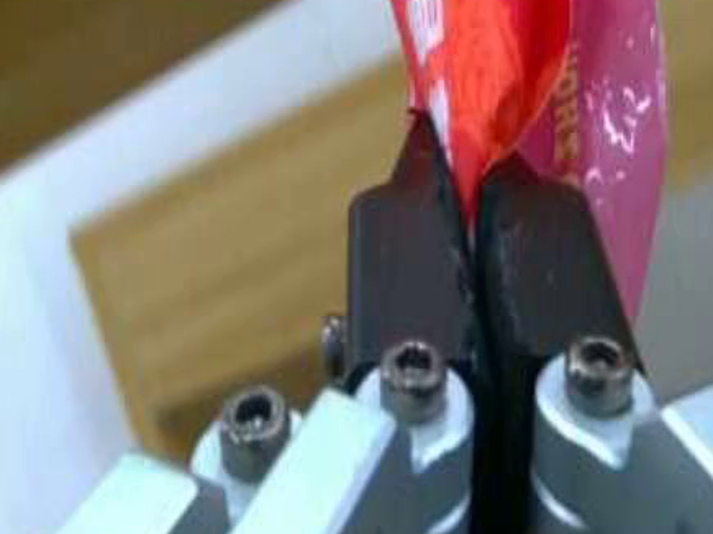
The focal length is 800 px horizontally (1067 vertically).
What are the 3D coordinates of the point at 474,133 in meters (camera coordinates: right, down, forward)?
(0.018, -0.016, 0.122)

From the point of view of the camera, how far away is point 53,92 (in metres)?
0.87

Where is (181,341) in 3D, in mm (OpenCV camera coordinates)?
(-99, 31, 459)

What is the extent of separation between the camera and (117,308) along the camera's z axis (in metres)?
0.45

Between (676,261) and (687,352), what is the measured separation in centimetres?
9.2

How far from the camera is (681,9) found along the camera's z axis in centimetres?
33.5

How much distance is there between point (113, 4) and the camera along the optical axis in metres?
0.82

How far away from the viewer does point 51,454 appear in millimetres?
1355

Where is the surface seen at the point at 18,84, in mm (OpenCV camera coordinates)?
(-373, -153, 881)

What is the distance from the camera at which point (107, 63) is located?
2.768ft

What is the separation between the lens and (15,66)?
876mm

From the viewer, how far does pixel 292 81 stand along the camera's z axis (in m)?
1.03

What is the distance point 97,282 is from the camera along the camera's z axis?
444 mm
